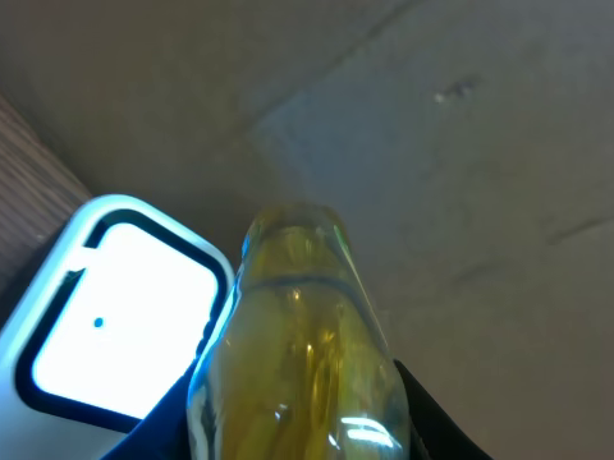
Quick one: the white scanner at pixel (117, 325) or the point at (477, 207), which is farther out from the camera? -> the point at (477, 207)
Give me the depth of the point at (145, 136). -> 27.1 centimetres
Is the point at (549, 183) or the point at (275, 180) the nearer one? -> the point at (549, 183)
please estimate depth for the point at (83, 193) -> 28.1 centimetres
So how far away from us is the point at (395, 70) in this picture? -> 21.0 centimetres
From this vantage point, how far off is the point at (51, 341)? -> 15.9 centimetres
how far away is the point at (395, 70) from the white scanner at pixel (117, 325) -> 17.9 centimetres
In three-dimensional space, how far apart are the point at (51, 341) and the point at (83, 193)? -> 14.9 centimetres
